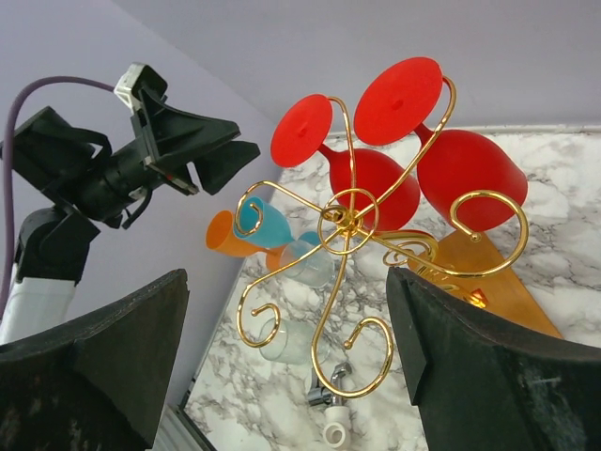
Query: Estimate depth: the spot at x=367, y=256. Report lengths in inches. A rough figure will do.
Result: 26 inches
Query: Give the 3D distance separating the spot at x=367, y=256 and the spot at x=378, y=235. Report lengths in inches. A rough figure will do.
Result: 14 inches
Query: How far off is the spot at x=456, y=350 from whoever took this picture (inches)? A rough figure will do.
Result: 3 inches
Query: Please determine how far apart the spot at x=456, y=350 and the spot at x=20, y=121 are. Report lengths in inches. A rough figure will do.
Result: 30 inches
